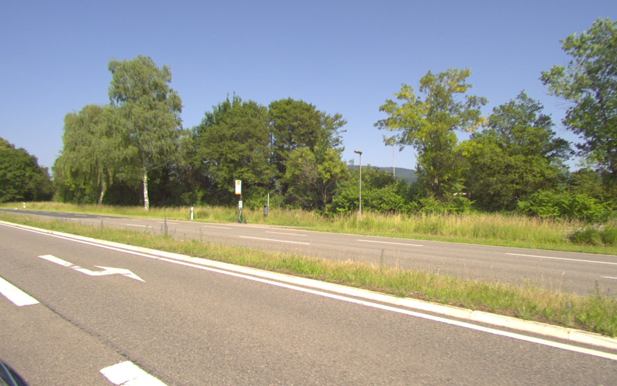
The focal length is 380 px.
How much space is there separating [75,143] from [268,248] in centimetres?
4855

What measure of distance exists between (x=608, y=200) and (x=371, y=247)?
19459mm

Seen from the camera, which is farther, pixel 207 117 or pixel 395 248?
pixel 207 117

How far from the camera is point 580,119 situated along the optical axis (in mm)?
25624

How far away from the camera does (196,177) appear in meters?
56.3

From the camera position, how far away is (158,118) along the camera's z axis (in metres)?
43.0

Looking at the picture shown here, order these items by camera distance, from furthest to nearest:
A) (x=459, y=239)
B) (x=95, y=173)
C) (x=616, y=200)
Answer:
(x=95, y=173), (x=616, y=200), (x=459, y=239)

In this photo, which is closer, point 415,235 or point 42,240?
point 42,240

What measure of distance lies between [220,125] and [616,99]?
41.6 metres

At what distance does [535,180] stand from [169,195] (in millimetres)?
49615

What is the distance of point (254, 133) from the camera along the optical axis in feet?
142

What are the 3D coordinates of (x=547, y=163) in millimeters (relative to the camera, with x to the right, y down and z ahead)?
(17170, -2061, 27183)

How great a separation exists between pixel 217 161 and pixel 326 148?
1389 centimetres

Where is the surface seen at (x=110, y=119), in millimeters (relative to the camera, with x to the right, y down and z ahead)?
(-23254, -8428, 45071)

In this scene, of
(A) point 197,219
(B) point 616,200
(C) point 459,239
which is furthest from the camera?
(A) point 197,219

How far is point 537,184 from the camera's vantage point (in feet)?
90.7

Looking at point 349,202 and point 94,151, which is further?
point 94,151

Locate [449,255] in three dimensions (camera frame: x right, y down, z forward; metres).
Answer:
(4.51, 1.95, 12.18)

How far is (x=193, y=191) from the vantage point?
176ft

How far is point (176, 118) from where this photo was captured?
44057 millimetres

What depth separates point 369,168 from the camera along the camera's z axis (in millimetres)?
37143

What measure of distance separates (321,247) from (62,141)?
5073cm

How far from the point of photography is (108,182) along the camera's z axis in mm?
54028
